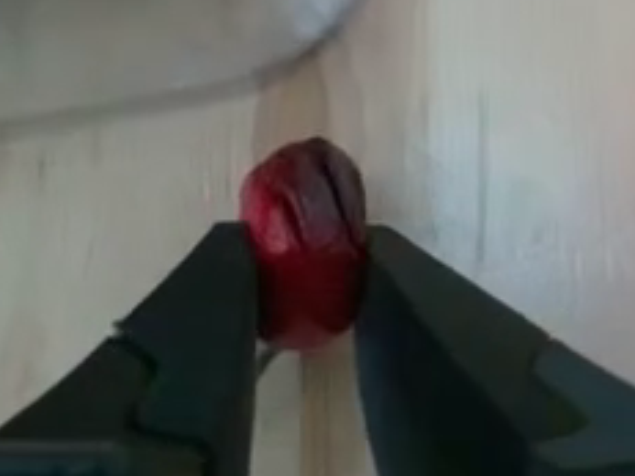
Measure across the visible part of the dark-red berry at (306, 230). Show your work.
True span ≈ 2.3 cm
Endpoints: (291, 144), (327, 339)
Span in pixels = sqrt((327 - 291)^2 + (339 - 144)^2) = 198 px
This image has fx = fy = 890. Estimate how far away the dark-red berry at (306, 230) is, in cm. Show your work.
Depth = focal length * true span / span in pixels = 890 * 2.3 / 198 = 10.3 cm
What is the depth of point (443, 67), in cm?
11.9
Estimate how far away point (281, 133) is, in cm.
11.9
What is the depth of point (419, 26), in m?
0.12
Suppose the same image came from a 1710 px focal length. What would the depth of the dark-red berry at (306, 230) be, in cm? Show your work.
Depth = focal length * true span / span in pixels = 1710 * 2.3 / 198 = 19.9 cm
